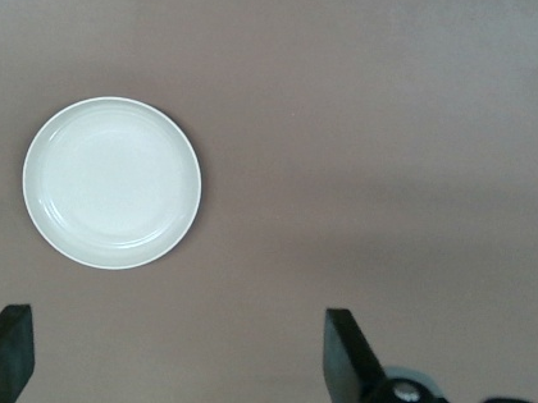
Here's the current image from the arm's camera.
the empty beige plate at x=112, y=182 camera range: 57.1 cm
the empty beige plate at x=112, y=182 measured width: 20.1 cm
